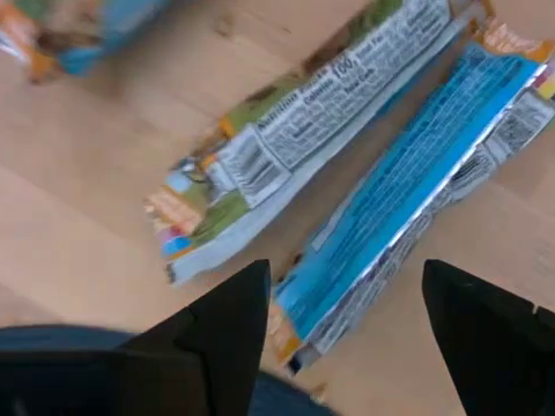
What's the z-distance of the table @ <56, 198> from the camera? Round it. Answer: The camera is 17 cm from the table @ <56, 198>.
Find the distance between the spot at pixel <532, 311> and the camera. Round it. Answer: It's about 7 cm away.
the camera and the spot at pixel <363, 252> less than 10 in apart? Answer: yes
